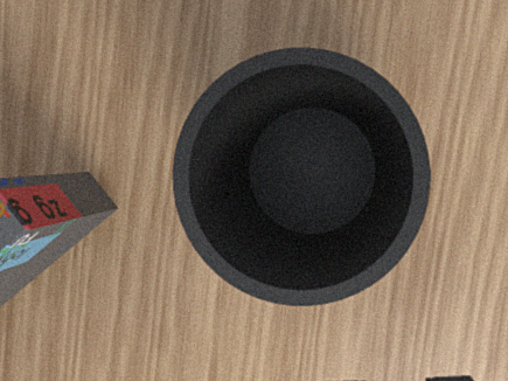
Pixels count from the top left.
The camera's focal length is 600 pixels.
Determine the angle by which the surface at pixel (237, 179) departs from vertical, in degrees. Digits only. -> 9
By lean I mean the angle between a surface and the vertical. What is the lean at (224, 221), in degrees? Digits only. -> 3
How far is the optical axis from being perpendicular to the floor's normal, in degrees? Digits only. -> 81
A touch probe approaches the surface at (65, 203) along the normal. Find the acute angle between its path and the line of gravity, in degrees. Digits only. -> 90
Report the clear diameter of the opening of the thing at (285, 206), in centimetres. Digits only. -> 6.0
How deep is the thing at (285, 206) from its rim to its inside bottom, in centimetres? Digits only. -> 7.0
